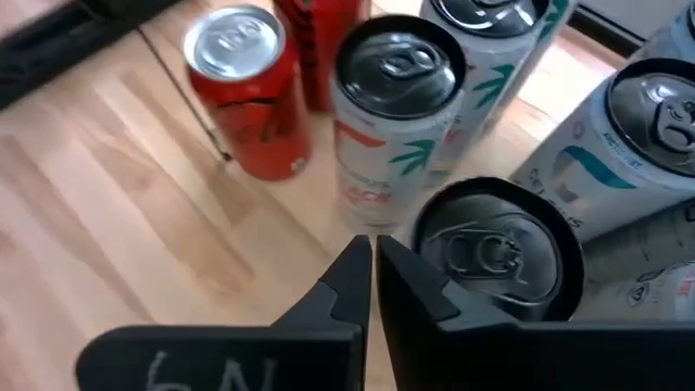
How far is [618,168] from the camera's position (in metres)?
0.133

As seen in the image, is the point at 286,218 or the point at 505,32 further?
the point at 286,218

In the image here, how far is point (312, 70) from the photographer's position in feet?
0.860

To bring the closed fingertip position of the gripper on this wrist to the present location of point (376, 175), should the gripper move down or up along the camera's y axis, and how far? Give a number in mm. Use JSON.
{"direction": "up", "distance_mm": 27}

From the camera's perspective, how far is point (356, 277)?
0.076m

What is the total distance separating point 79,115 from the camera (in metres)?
0.378

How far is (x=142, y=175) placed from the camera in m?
0.349

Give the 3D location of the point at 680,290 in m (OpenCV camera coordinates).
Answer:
(0.108, 0.031, 0.113)

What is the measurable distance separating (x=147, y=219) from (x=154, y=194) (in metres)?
0.026

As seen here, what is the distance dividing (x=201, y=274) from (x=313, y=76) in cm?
19.4

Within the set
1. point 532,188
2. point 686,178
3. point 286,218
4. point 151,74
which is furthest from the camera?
point 151,74

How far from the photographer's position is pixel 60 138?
36.7cm

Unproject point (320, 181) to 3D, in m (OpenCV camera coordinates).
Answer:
(-0.020, -0.010, 0.292)

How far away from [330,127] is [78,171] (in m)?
0.261

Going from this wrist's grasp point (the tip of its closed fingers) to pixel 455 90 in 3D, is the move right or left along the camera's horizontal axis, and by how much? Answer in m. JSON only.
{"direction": "right", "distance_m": 0.032}

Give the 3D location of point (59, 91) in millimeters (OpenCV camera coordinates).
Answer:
(-321, -114, 391)

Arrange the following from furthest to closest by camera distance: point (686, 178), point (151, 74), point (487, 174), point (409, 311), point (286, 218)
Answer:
point (151, 74) > point (286, 218) > point (487, 174) > point (686, 178) > point (409, 311)

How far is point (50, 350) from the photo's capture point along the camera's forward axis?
287 mm

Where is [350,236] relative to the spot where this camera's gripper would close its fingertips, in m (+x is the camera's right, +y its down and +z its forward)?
(-0.007, 0.014, 0.166)

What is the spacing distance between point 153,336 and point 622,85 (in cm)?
17.6

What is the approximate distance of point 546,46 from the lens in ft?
0.695

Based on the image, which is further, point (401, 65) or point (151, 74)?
point (151, 74)

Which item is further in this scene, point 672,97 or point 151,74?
point 151,74

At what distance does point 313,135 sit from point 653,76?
0.227 m

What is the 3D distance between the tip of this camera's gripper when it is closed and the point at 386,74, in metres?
0.073

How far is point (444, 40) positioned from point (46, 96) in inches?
17.67

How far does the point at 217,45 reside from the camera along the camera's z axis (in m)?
0.188
